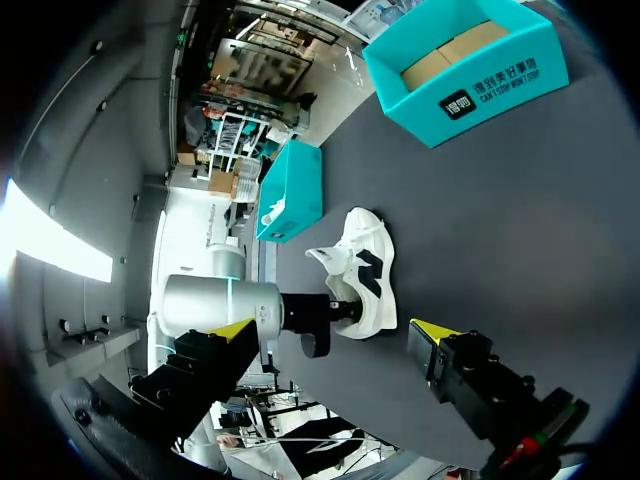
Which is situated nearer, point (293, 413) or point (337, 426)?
point (337, 426)

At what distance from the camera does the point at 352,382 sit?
48.0cm

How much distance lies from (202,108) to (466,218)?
146.69 inches

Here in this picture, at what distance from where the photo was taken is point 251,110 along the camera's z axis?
8.596 feet

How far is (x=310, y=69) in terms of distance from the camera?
3634 millimetres

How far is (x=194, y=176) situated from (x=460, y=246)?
18.344 feet

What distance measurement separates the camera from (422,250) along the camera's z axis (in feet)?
1.22

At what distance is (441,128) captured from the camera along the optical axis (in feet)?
0.99

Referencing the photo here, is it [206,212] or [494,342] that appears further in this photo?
[206,212]

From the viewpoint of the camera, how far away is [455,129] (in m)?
0.30

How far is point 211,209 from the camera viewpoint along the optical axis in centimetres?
377.5

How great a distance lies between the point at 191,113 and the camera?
2.20 m

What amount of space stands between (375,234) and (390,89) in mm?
316

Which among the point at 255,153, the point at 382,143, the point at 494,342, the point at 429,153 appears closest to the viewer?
the point at 494,342

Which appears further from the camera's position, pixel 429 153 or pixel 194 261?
pixel 194 261

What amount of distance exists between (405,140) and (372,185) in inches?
5.65

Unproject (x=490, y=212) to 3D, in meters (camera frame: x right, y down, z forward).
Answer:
(0.248, -0.054, 0.263)

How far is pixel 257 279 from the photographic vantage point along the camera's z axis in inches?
55.98

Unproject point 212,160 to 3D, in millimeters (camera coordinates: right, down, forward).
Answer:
(-2616, -1851, 3714)

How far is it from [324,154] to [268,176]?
32.2 centimetres

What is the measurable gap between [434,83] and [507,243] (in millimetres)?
259

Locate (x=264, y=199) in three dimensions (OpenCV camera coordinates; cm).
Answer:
(-33.8, -22.8, 96.9)

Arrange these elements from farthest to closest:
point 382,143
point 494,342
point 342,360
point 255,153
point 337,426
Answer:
point 255,153 → point 337,426 → point 342,360 → point 382,143 → point 494,342
